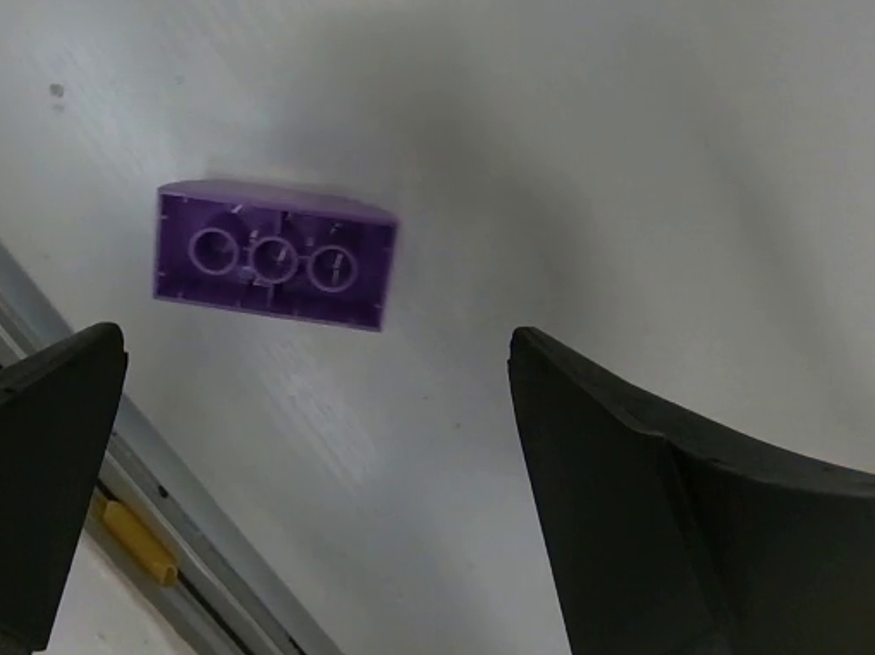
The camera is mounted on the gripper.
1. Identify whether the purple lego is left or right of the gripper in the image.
Left.
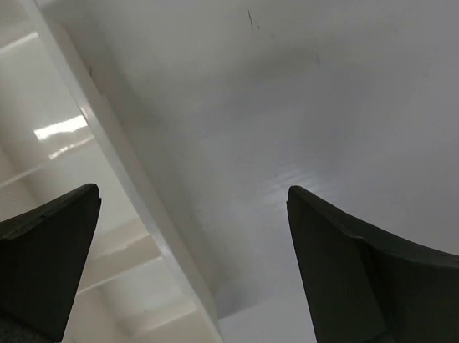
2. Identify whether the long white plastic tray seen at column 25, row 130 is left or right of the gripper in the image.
Left.
